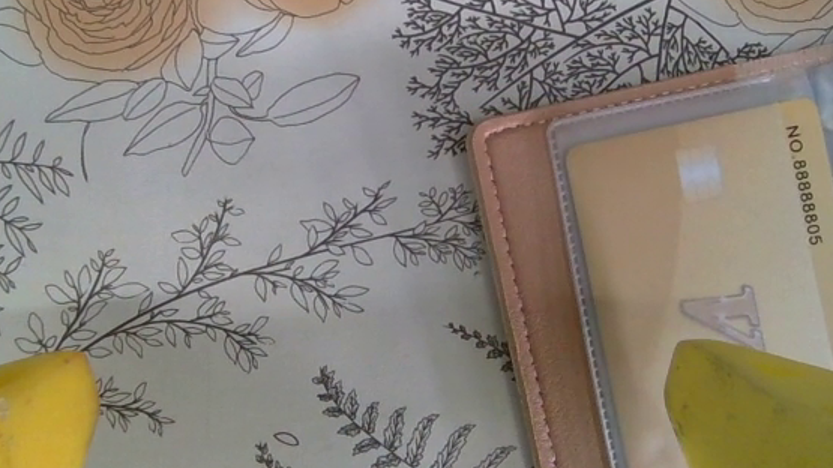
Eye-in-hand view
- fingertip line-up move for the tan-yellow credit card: 6.8 cm right, 0.8 cm up.
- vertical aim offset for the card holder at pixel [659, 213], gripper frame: 1.0 cm up.
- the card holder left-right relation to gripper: Right.
